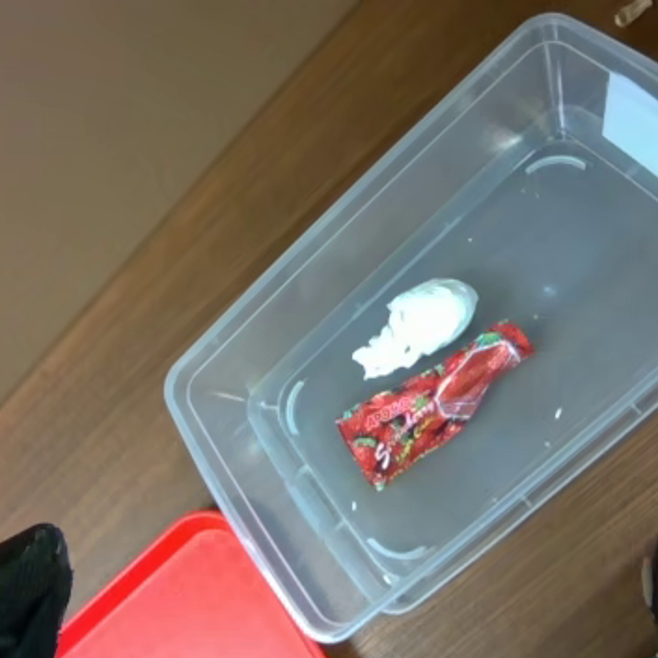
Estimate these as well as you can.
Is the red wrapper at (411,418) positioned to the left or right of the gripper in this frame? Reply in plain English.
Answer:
In the photo, the red wrapper at (411,418) is found to the right of the gripper.
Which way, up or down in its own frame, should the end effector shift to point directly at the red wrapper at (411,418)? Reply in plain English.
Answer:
To aim directly at the red wrapper at (411,418), the end effector must shift, in its own frame, down.
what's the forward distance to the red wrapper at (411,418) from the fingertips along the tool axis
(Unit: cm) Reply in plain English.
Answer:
The fingertips would come level with the red wrapper at (411,418) after a forward move of 26.4 centimeters.
